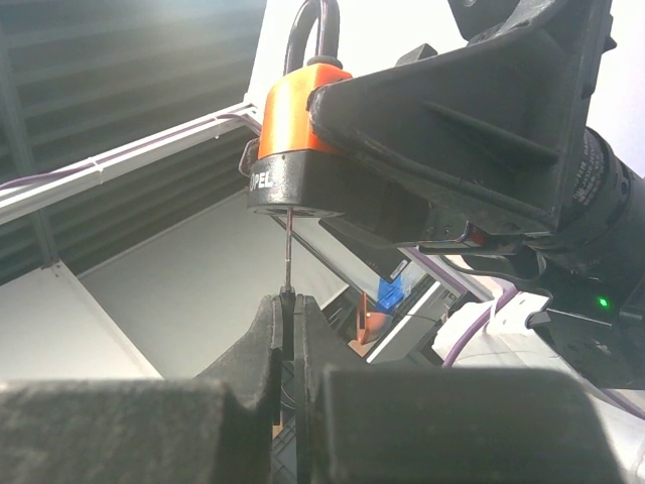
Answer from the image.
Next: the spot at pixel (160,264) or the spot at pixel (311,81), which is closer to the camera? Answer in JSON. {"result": "spot at pixel (311,81)"}
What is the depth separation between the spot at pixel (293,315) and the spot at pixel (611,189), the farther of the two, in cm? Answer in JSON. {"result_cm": 7.4}
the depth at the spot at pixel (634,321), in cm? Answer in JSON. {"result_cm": 22.9}
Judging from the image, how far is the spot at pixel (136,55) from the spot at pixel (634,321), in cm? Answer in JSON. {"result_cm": 225.5}
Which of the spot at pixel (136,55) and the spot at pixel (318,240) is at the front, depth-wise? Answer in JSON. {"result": "spot at pixel (136,55)"}
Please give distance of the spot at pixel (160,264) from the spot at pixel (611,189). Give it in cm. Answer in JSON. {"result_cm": 283.3}
